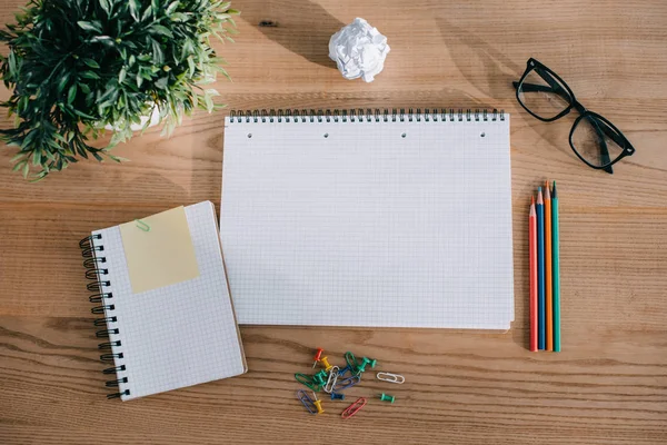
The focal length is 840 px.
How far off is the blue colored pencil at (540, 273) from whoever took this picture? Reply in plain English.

About 858mm.

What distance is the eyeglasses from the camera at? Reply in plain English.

The eyeglasses sits about 884mm away.

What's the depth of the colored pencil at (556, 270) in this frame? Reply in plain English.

Maybe 855mm.

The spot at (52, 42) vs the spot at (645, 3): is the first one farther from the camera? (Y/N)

N.

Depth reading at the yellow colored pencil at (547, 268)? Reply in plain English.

Estimated at 859mm.

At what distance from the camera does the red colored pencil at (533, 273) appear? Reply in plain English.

Approximately 858mm.

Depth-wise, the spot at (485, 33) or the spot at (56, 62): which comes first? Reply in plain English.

The spot at (56, 62), it seems.

